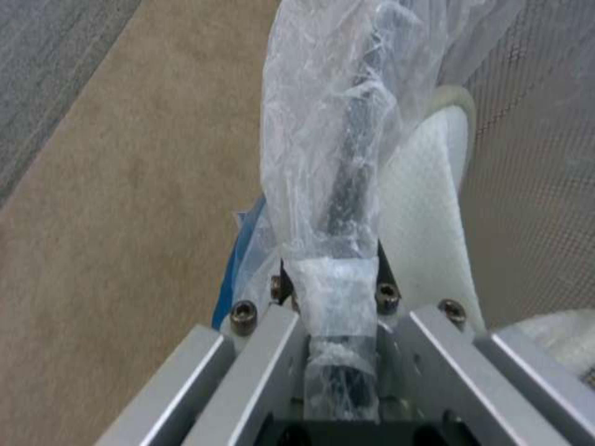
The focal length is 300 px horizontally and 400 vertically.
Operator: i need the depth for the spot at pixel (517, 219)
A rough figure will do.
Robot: Roughly 8 inches from the viewpoint.
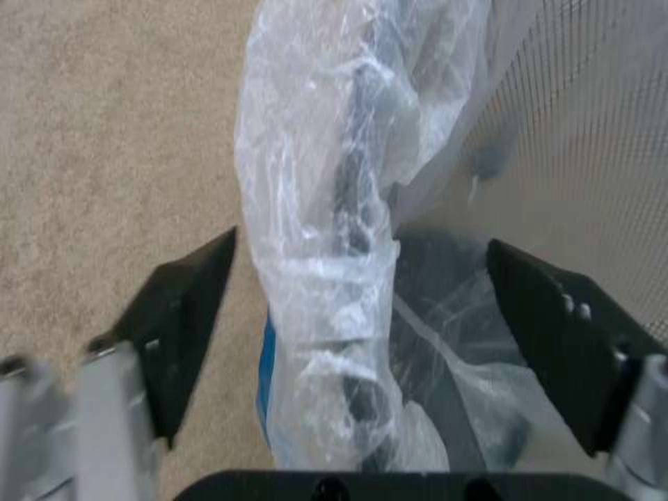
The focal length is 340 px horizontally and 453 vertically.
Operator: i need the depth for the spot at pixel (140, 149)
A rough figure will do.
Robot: Roughly 13 inches from the viewpoint.
